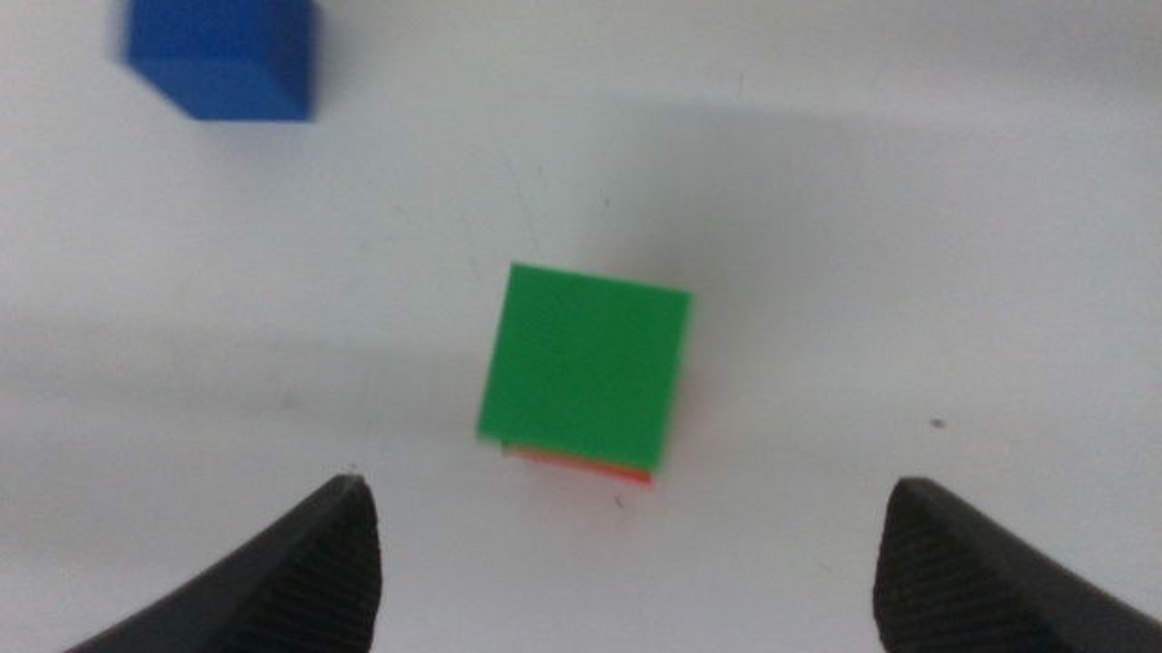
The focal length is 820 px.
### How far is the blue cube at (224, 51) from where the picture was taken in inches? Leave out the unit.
11.2

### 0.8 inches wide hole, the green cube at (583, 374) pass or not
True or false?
false

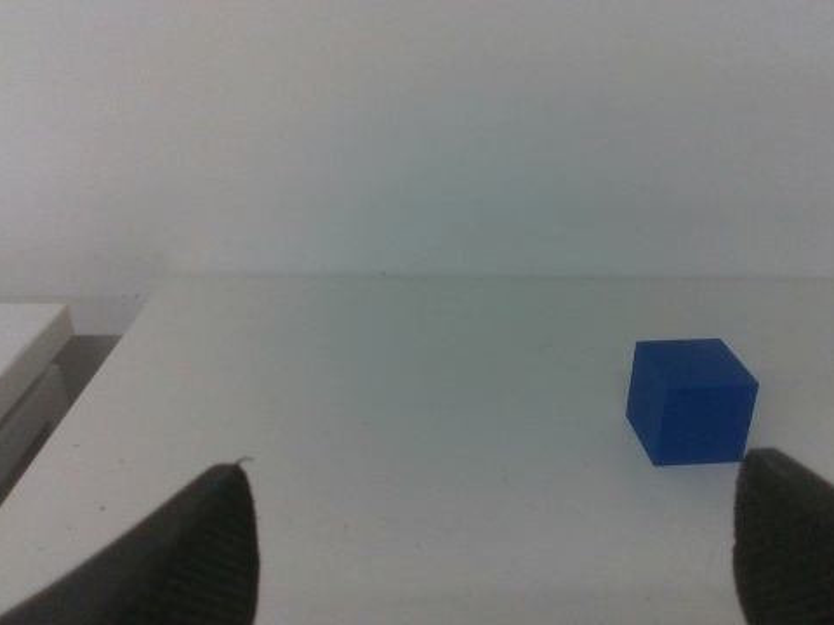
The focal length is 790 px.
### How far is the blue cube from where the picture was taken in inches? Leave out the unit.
16.0

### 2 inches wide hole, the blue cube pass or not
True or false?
false

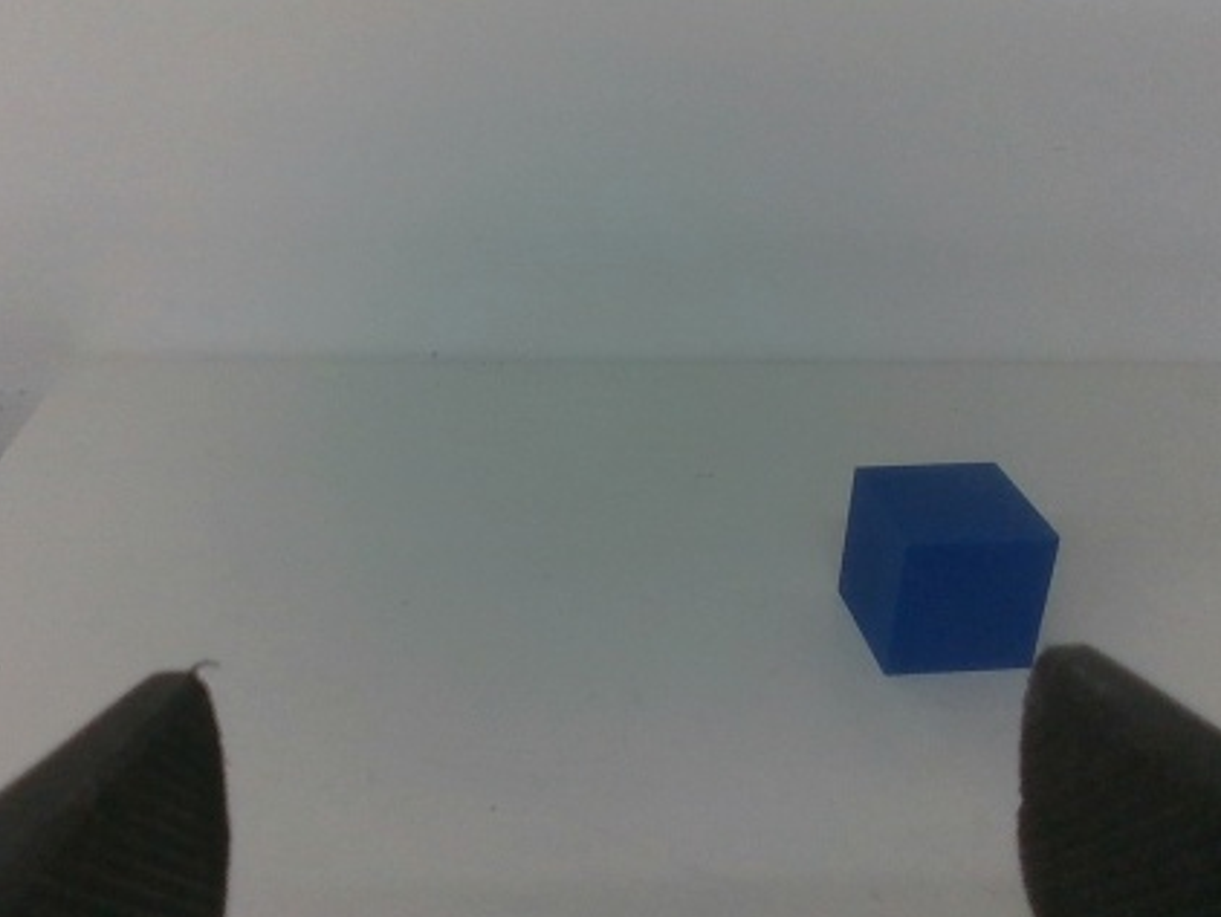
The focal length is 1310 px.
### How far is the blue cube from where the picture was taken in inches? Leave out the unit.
16.0

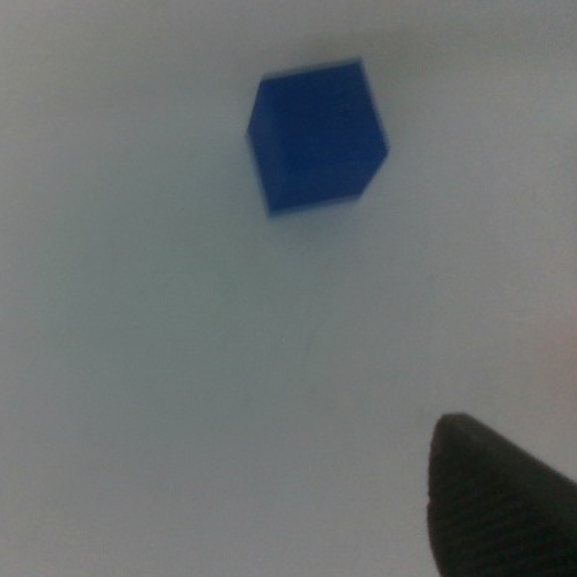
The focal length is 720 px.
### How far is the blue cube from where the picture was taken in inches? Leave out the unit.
13.3

